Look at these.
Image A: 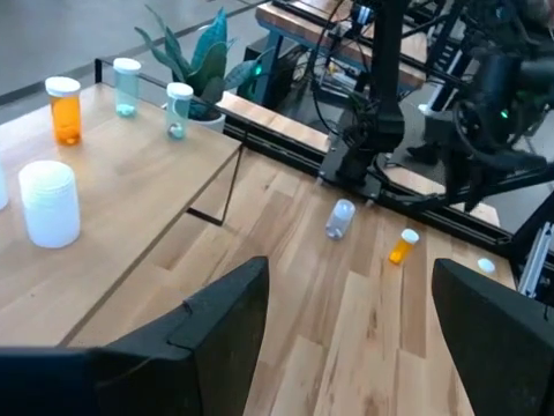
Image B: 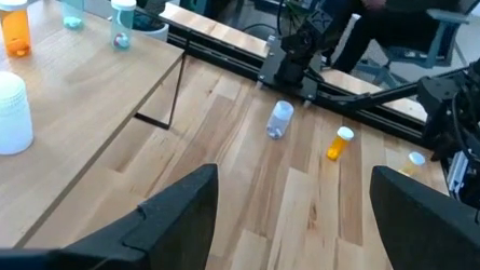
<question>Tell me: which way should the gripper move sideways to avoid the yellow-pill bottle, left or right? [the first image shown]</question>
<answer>Right</answer>
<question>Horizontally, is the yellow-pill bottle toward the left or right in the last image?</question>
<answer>Left</answer>
